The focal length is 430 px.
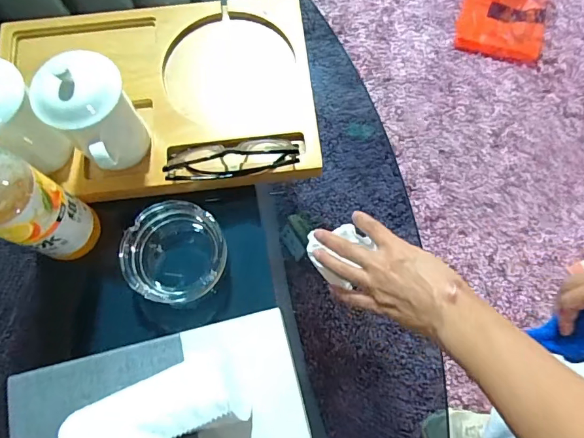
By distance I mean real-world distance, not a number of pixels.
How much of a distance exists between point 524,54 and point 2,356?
143.5 cm

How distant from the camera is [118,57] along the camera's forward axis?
557mm

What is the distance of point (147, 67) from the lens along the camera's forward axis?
54.4 centimetres

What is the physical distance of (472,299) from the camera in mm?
340

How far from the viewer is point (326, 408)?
83.3cm

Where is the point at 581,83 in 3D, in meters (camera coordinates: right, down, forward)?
(0.724, -0.340, 1.086)

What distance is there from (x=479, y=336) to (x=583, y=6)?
1.277m

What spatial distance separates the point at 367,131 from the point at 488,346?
30.73 inches

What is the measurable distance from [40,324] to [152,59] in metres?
0.730

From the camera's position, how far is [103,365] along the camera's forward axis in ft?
1.279

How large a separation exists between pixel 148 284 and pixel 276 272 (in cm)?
53.8

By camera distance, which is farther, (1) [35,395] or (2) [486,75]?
(2) [486,75]

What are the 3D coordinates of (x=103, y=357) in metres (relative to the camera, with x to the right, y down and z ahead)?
(-0.171, 0.125, 0.393)

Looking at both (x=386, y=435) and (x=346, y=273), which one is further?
(x=386, y=435)

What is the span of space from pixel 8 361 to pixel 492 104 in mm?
1259

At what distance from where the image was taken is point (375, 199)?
97.4 centimetres

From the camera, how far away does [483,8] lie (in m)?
1.140

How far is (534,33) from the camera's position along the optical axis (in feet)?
3.688

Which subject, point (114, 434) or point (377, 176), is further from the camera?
point (377, 176)

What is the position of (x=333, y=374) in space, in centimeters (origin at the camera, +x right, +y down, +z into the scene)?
(8.2, 30.5, 85.1)

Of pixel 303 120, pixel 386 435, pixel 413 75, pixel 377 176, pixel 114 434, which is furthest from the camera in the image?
pixel 413 75

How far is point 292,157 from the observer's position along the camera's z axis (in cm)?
46.4

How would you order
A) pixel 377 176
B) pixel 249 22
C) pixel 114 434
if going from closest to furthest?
pixel 114 434 < pixel 249 22 < pixel 377 176
